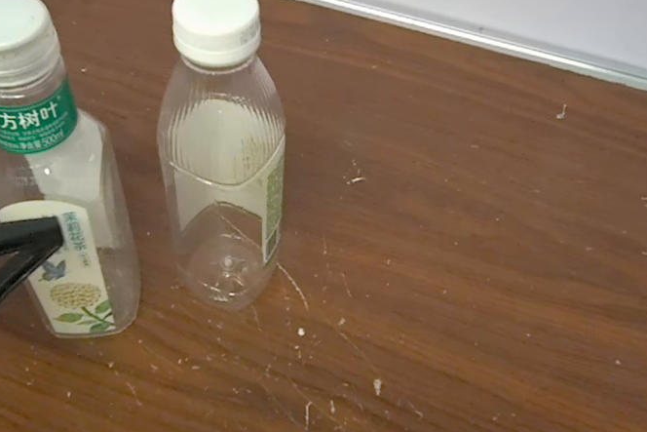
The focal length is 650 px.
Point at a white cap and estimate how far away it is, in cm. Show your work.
Position in the image: (217, 10)
Edge pixels: (174, 26), (259, 21)
Span in pixels = √((259 − 174)² + (26 − 21)²) = 85 px
Actual span ≈ 4.0 cm
Distance from the camera = focal length × actual span ÷ span in pixels = 650 × 4.0 ÷ 85 = 30.6 cm
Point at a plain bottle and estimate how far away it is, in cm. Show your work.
Position in the image: (224, 120)
Edge pixels: (159, 144), (285, 144)
Span in pixels = 285 − 159 = 126 px
Actual span ≈ 6.8 cm
Distance from the camera = focal length × actual span ÷ span in pixels = 650 × 6.8 ÷ 126 = 35.1 cm
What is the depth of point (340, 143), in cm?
55.7
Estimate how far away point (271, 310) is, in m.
0.447
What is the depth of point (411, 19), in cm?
64.0
